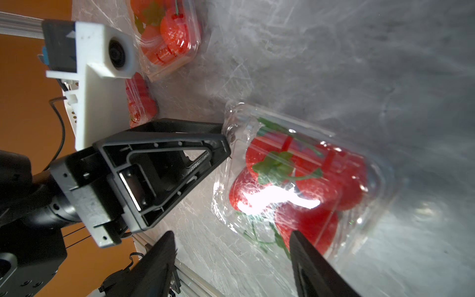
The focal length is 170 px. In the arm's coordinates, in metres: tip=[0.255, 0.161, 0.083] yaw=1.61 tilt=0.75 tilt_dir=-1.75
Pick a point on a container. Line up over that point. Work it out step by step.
Container: at (165, 25)
Where the gripper would land: (263, 212)
Gap right in the image ≈ -0.117 m
Gap up in the image ≈ 0.129 m
Image right, in the arm's axes = (cos(yaw), sin(yaw)) = (cos(1.61), sin(1.61)) = (-0.039, 0.999)
Image up, in the arm's axes = (-sin(yaw), cos(yaw)) = (-0.999, -0.039)
Move = gap right × image right + gap up × image up = -0.117 × (-0.039, 0.999) + 0.129 × (-0.999, -0.039) = (-0.124, -0.122) m
Target = tip + move = (0.255, 0.161) + (-0.124, -0.122) = (0.131, 0.039) m
Distance to move = √((-0.124)² + (-0.122)²) = 0.174 m
Lined up to begin with (within 0.02 m)? 0.174 ≥ 0.02, so no
